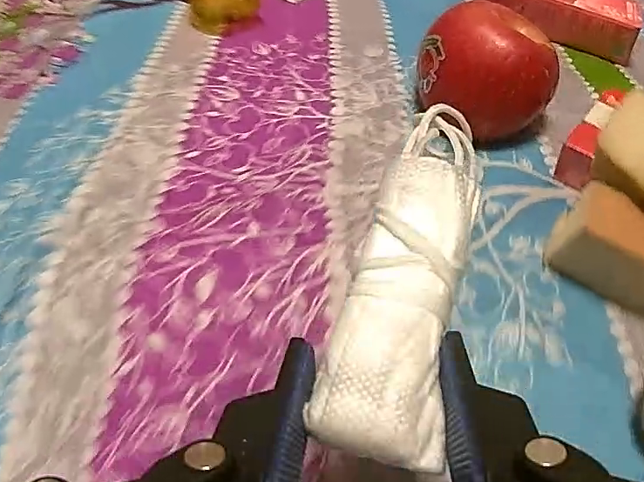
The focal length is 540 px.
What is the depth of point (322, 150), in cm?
25.3
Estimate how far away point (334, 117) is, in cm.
27.5
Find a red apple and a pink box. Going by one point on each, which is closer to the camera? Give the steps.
Red apple: at (485, 61), depth ≈ 25.2 cm
Pink box: at (587, 18), depth ≈ 35.9 cm
Compare the depths: 25.2 < 35.9
Answer: red apple
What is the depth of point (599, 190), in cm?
20.0
